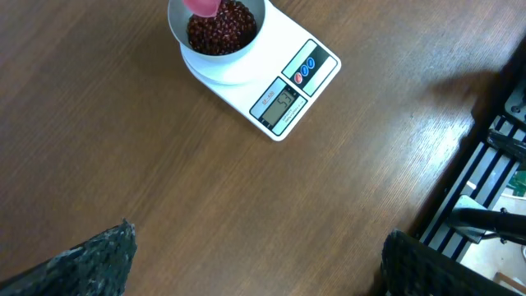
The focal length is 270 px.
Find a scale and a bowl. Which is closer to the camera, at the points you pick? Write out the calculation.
Scale: at (271, 83), depth ≈ 37.7 cm
Bowl: at (179, 13), depth ≈ 34.2 cm
Compare the depths: 34.2 < 37.7
Closer to the camera: bowl
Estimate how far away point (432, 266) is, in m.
0.072
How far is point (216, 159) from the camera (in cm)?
38.6
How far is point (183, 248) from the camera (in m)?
0.371
